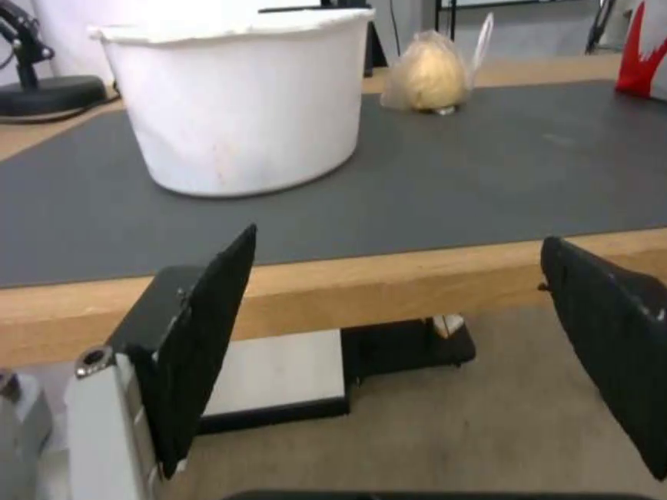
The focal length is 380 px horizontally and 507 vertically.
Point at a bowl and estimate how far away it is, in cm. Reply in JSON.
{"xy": [238, 101], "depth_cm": 25.2}
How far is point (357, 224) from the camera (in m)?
0.256
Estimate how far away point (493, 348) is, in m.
1.327
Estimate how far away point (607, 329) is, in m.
0.093
